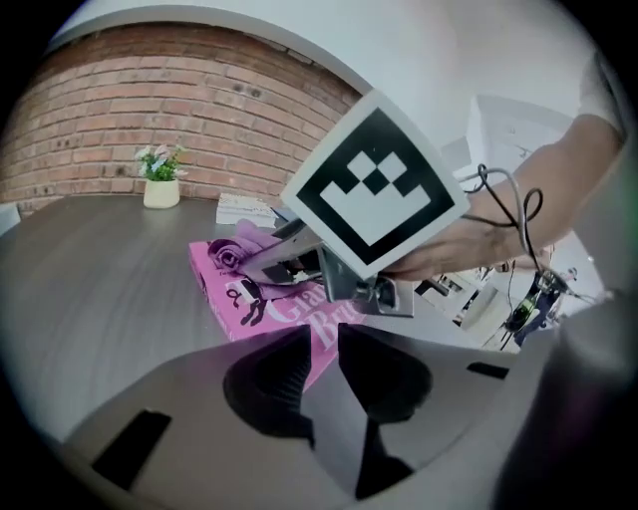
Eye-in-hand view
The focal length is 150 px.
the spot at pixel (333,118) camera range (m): 0.559
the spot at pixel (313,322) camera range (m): 0.148
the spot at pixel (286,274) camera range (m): 0.131
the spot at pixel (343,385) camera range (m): 0.118
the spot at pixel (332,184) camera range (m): 0.075
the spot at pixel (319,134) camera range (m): 0.577
